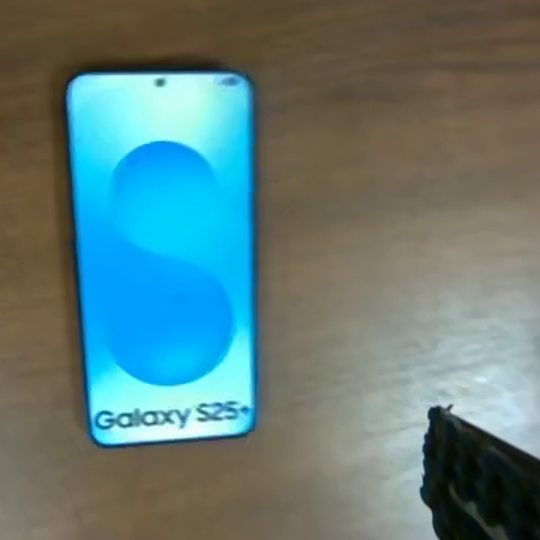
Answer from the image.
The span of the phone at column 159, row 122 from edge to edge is 7.5 cm.
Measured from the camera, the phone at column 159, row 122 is 19.5 cm away.
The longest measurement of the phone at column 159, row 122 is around 15.6 cm.
